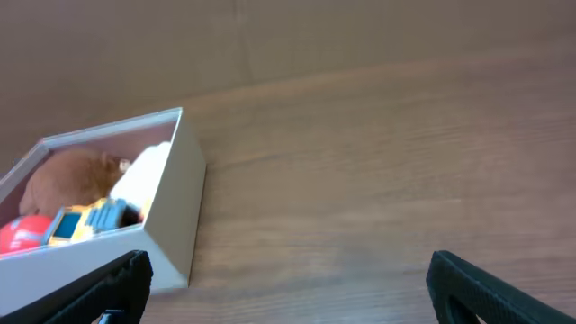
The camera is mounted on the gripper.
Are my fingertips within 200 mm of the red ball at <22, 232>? no
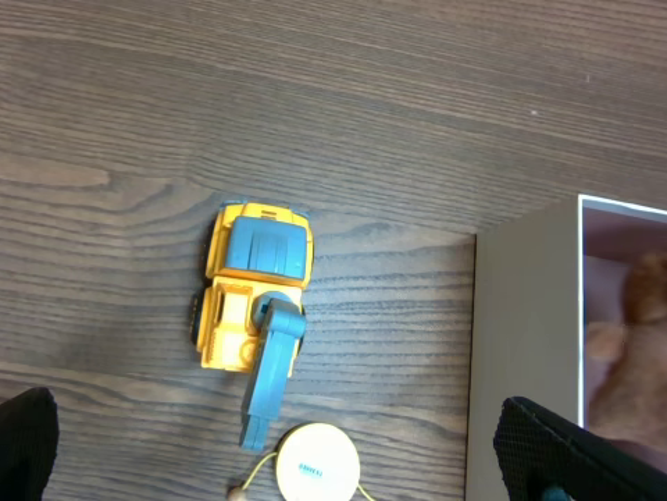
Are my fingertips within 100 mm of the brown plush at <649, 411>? no
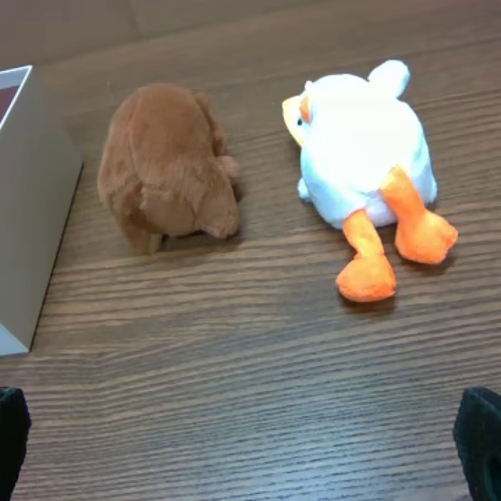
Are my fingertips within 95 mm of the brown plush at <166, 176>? no
